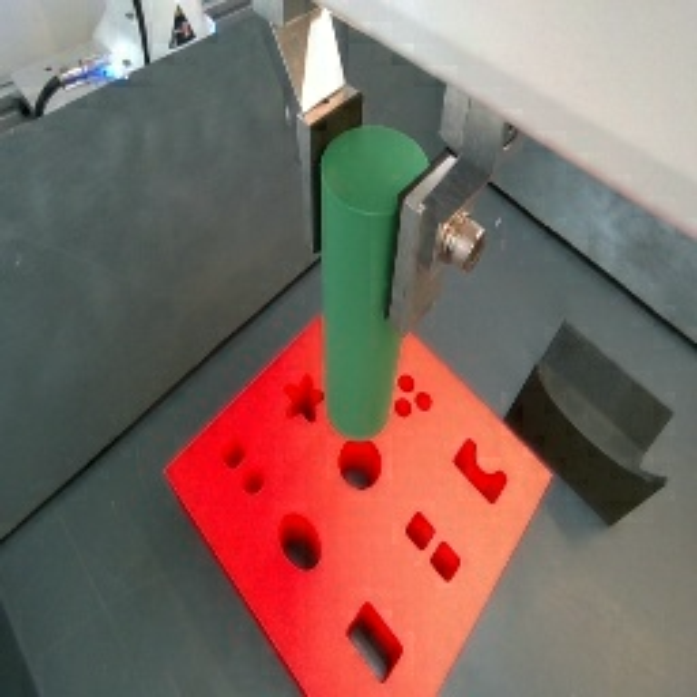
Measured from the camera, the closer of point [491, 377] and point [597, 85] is point [597, 85].
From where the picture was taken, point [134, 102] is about 0.387 metres away.
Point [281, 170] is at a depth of 0.477 metres.
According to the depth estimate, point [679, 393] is 0.466 metres from the camera.
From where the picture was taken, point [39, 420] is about 0.356 metres away.
